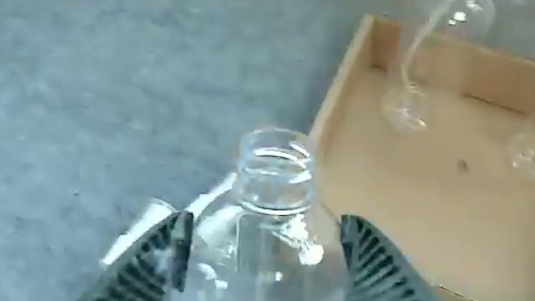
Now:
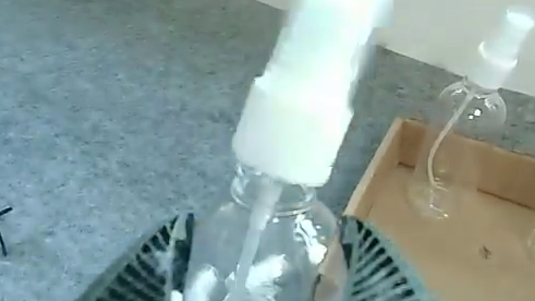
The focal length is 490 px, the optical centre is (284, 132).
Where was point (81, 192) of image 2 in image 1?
[11, 123]
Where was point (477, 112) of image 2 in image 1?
[460, 16]
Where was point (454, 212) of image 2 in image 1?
[432, 120]
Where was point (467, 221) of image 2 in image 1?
[445, 130]
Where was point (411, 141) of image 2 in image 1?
[384, 42]
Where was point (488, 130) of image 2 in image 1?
[472, 33]
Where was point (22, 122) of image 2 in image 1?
out of view
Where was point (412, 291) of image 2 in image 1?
on the gripper
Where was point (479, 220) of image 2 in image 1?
[457, 128]
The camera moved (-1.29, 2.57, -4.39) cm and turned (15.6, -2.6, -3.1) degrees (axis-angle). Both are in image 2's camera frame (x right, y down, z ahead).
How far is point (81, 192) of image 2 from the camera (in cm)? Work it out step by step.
Match in image 1: (11, 123)
Lens distortion: small
Without the rotation = (11, 123) rotated by (-15.6, 2.6, 3.1) degrees = (30, 243)
Shift in x = 30 − 81 = -51 px
Pixels from centre = 30 − 284 = -254 px
Depth = (focal length × move right − pixels from centre × move ahead) ÷ shift = (490 × (-1.29) − (-254) × (-4.39)) ÷ (-51) = (-632.1 − 1115.06) ÷ (-51) = -1747.16 ÷ (-51) = 34.3 cm
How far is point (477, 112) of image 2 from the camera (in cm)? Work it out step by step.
Match in image 1: (460, 16)
Lens distortion: small
Without the rotation = (460, 16) rotated by (-15.6, 2.6, 3.1) degrees = (483, 161)
Shift in y = 161 − 112 = 49 px
Pixels from centre = 161 − 132 = 29 px
Depth = (focal length × move down − pixels from centre × move ahead) ÷ shift = (490 × 2.57 − 29 × (-4.39)) ÷ 49 = (1259.3 − (-127.31)) ÷ 49 = 1386.61 ÷ 49 = 28.3 cm
